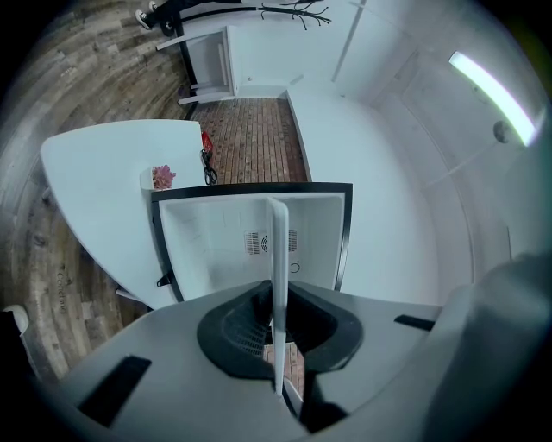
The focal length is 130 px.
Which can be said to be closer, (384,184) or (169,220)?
(169,220)

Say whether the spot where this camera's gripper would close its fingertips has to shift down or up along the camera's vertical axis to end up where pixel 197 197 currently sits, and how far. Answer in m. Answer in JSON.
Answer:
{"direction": "up", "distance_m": 0.097}

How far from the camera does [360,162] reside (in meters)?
1.09

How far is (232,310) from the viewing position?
0.06m

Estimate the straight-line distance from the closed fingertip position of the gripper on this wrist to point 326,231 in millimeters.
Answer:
261

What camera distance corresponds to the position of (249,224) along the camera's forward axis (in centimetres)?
46.3

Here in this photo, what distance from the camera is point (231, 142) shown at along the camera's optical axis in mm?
1165

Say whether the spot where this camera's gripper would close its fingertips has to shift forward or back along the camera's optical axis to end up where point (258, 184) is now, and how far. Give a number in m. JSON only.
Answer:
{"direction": "forward", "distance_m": 0.134}

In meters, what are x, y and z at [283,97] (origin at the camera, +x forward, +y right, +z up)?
(1.510, 0.120, 1.790)

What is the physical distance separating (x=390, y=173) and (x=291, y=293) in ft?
5.55

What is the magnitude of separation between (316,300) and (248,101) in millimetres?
2187

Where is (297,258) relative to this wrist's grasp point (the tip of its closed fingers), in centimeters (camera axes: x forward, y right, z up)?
(39.7, 8.4, -10.6)

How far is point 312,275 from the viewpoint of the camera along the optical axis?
0.42m

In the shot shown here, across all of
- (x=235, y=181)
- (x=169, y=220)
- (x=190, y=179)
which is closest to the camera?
(x=169, y=220)

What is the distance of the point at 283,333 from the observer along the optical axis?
0.290 ft

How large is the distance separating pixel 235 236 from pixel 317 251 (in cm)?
29.2

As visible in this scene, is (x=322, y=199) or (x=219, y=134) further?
(x=219, y=134)

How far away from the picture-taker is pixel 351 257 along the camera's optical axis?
2.738 feet

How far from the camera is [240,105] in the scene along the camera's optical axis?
1.37 m

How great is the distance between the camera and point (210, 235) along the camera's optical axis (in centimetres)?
44.3

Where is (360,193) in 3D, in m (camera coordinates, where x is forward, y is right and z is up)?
(0.984, 0.732, 0.215)

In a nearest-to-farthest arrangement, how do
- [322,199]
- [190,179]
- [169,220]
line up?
[169,220] → [322,199] → [190,179]

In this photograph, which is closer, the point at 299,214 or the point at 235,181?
the point at 299,214

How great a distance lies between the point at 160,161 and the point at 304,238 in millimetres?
519

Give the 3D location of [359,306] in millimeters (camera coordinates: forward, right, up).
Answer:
(60, 49, -52)

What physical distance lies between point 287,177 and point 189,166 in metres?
0.84

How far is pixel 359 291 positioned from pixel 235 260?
2.926 ft
